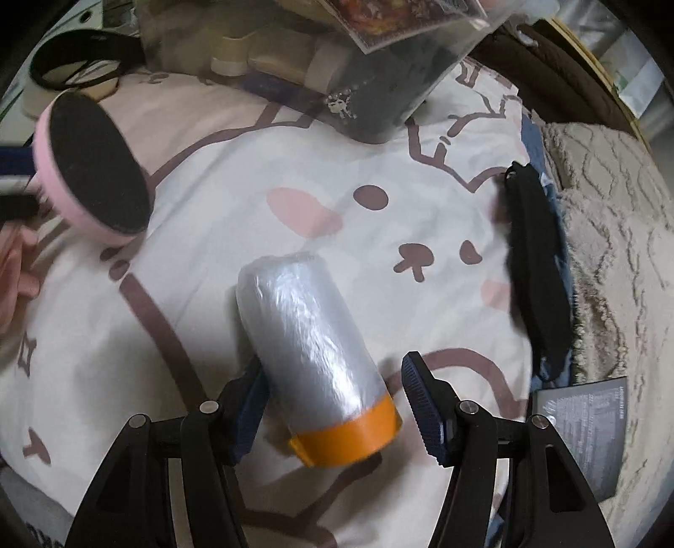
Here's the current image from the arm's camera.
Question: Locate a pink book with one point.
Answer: The camera can't see the pink book from here.

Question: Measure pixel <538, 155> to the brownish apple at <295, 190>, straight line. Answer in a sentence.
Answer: I can't spot any brownish apple.

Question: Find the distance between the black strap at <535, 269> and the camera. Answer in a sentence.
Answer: In camera coordinates, the black strap at <535, 269> has a depth of 16 cm.

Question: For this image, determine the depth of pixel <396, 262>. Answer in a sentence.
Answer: The camera's distance to pixel <396, 262> comes out to 15 cm.

